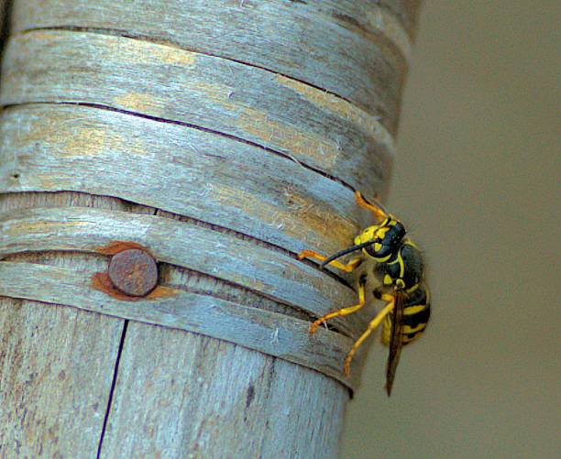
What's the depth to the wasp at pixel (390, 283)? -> 0.164 m
